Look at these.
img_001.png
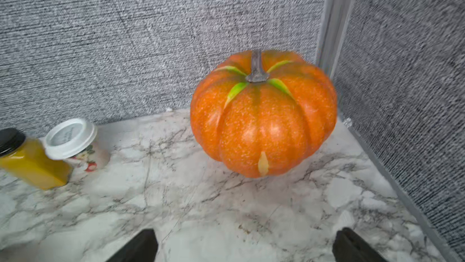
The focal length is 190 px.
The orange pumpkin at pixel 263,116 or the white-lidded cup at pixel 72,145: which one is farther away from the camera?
The white-lidded cup.
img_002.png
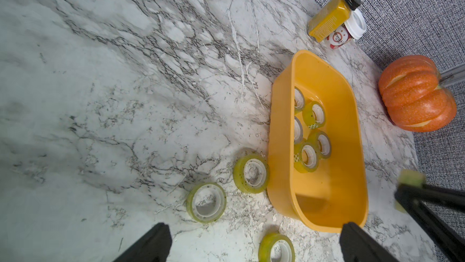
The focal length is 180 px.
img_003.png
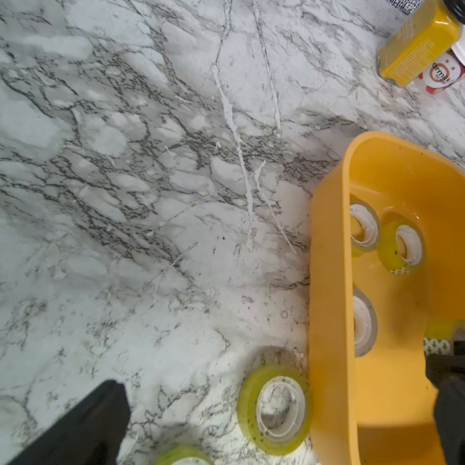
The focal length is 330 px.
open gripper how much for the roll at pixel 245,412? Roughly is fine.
About 5 centimeters.
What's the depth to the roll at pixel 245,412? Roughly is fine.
About 19 centimeters.
